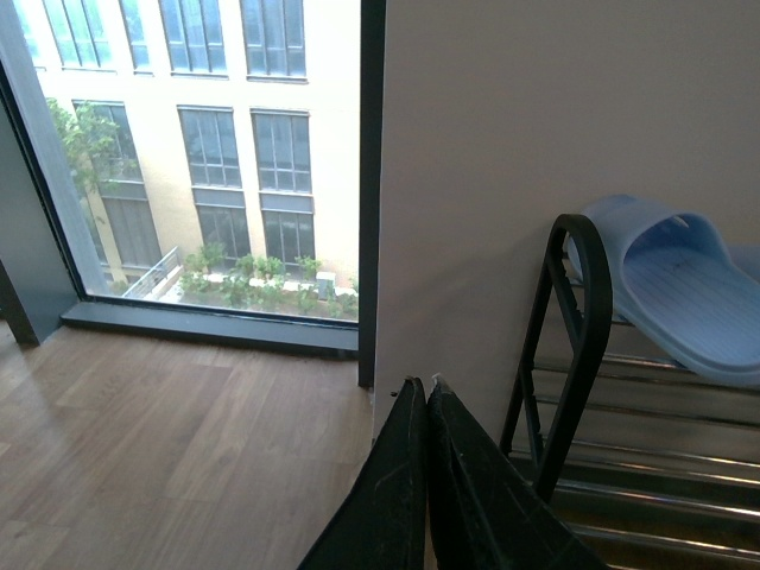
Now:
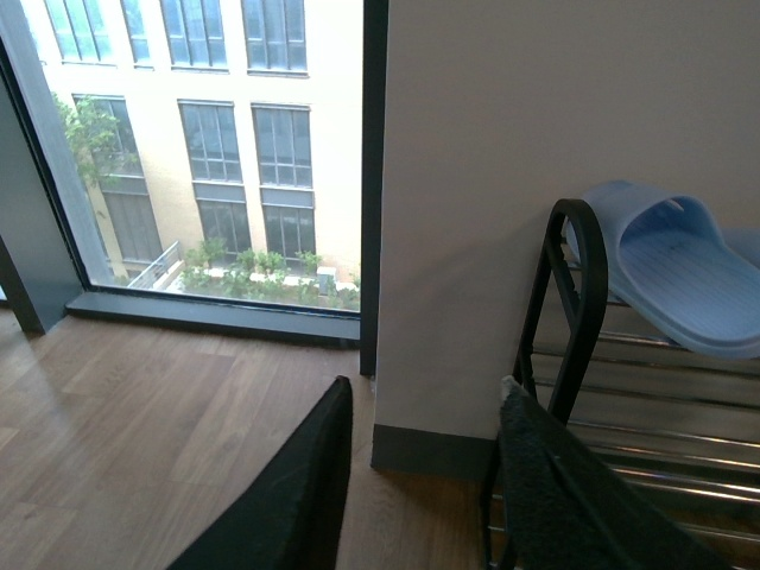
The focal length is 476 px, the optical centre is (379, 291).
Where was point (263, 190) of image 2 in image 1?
[262, 195]
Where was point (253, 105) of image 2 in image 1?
[252, 110]
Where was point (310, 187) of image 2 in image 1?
[309, 192]
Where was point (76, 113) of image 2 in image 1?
[76, 119]
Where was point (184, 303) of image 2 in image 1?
[181, 313]
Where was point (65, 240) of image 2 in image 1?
[61, 250]
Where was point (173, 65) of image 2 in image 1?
[173, 71]
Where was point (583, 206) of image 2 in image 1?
[585, 222]
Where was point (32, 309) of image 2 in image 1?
[26, 319]
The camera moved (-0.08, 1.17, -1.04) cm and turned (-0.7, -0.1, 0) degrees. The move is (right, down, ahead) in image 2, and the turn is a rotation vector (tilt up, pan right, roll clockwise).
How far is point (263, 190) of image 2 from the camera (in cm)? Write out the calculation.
Same point in image 1: (262, 195)
Lens distortion: small
Corrected for the turn = (262, 195) rotated by (0.7, 0.1, 0) degrees = (263, 189)
Shift in y = 189 - 190 = -1 px, too small to triangulate
Estimated depth: about 100.9 cm
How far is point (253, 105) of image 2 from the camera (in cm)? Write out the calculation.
Same point in image 1: (252, 110)
Lens distortion: small
Corrected for the turn = (252, 110) rotated by (0.7, 0.1, 0) degrees = (252, 103)
Shift in y = 103 - 105 = -2 px, too small to triangulate
Estimated depth: about 89.5 cm
